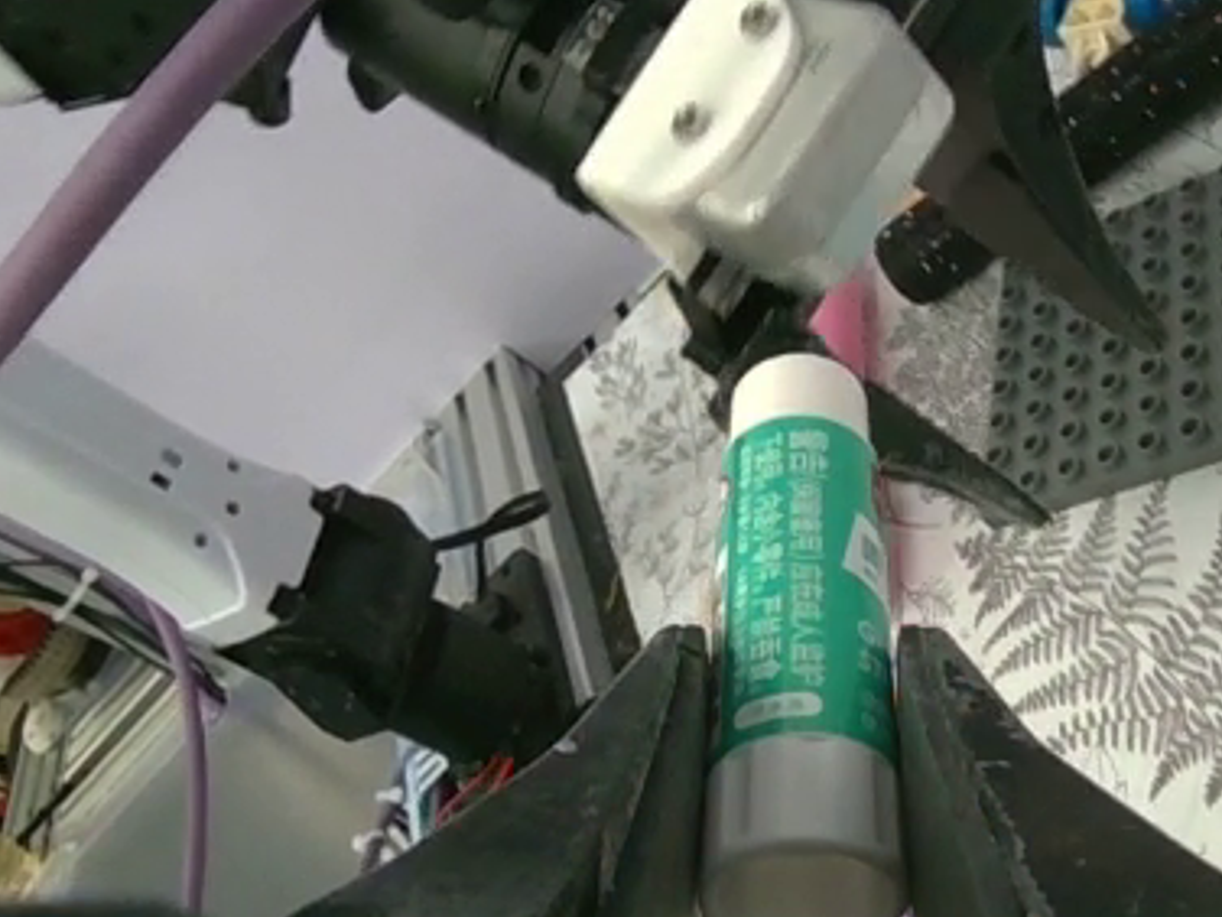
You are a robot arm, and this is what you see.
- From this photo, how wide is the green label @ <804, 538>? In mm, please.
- About 17 mm.
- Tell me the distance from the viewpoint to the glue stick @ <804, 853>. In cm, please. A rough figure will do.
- Depth: 12 cm.
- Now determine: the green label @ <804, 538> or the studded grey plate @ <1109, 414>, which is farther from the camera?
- Probably the studded grey plate.
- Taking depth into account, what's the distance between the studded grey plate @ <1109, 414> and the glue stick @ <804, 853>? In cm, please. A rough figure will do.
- 40 cm or so.
